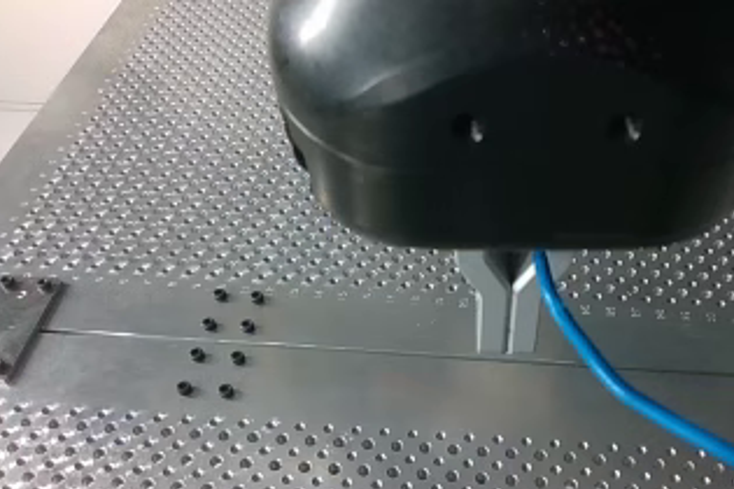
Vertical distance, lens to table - 0.439 m
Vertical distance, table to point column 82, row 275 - 0.000 m
